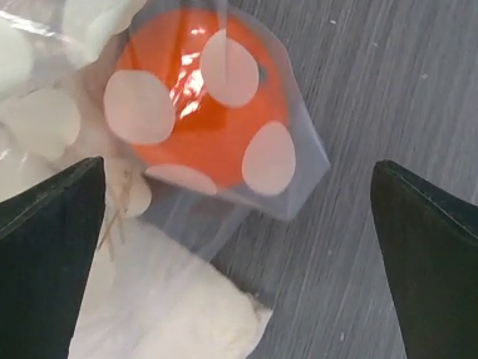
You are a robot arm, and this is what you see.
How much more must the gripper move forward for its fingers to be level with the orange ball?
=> 42 mm
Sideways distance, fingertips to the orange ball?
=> Left 7 mm
